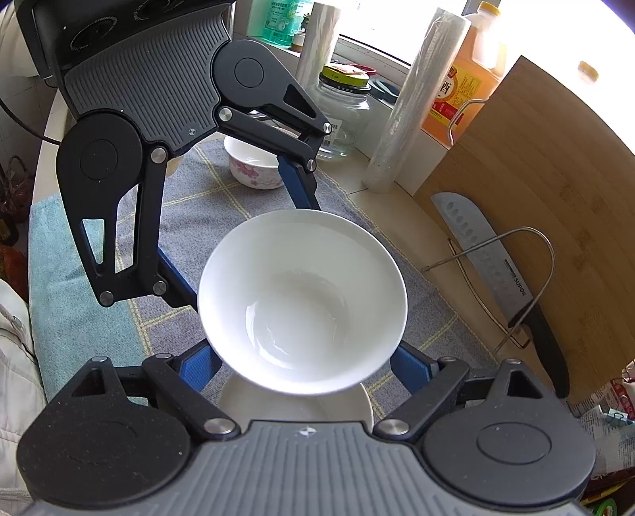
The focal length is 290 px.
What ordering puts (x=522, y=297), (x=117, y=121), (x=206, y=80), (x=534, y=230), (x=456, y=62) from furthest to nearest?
(x=456, y=62) → (x=522, y=297) → (x=534, y=230) → (x=206, y=80) → (x=117, y=121)

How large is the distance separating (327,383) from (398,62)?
619 mm

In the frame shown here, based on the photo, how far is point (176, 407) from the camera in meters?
0.06

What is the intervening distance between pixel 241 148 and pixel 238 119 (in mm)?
268

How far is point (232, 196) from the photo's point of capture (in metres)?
0.36

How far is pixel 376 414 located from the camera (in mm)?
239

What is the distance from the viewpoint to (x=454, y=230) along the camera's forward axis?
321mm

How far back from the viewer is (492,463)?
0.122 feet

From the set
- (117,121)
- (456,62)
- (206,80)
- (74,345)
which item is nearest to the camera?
(117,121)

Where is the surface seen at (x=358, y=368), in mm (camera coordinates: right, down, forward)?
(23, 44, 127)

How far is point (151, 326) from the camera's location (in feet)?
0.79

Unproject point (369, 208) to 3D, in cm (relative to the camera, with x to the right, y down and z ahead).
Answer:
(8.7, -8.8, 41.1)

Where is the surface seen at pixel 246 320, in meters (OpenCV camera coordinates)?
(-0.032, 0.026, 0.153)

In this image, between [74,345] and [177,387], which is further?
[74,345]

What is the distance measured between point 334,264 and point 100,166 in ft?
0.44

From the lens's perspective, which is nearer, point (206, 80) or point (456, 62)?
point (206, 80)

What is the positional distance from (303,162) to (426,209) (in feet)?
0.78

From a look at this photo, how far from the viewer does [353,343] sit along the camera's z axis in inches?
5.76

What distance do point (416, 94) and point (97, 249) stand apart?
0.42m

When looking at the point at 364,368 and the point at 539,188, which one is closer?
the point at 364,368

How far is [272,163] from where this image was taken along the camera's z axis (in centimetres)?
40.0

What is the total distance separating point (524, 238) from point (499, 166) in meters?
0.09

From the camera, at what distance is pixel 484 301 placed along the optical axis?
35.3cm
